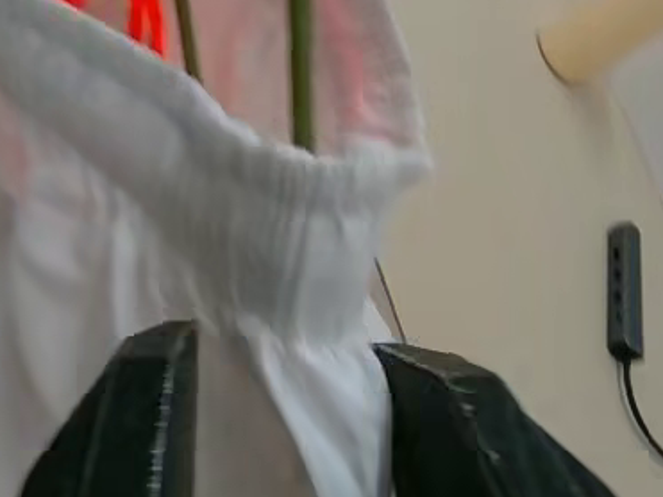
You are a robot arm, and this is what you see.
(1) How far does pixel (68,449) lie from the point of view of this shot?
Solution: 0.064 m
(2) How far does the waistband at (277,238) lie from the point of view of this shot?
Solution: 0.087 m
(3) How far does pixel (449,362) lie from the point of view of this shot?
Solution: 0.083 m
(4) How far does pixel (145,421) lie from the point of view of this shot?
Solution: 0.067 m
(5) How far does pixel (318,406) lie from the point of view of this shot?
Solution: 0.083 m
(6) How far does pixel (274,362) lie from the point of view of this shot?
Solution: 0.085 m
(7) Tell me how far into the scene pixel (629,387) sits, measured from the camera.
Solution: 0.499 m
